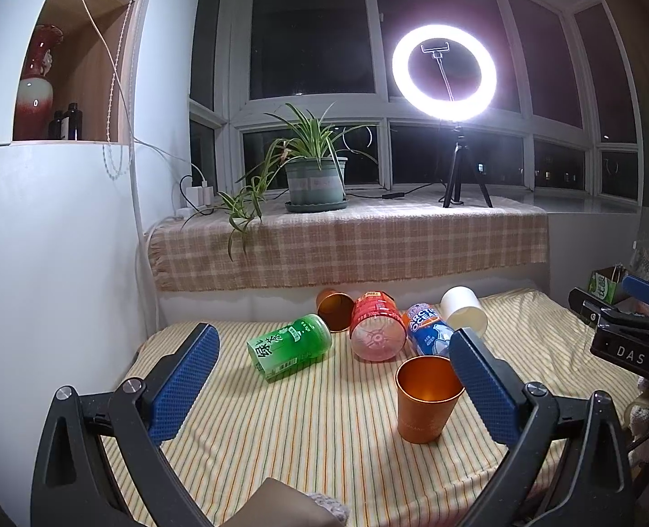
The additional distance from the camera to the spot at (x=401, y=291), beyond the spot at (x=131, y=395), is 49.7 centimeters.
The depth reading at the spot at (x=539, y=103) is 107.9 centimeters.
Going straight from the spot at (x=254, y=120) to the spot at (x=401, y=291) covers 100.6 centimeters.
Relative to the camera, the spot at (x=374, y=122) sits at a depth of 113.4 centimeters.
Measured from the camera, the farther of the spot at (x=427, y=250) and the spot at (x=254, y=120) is the spot at (x=254, y=120).
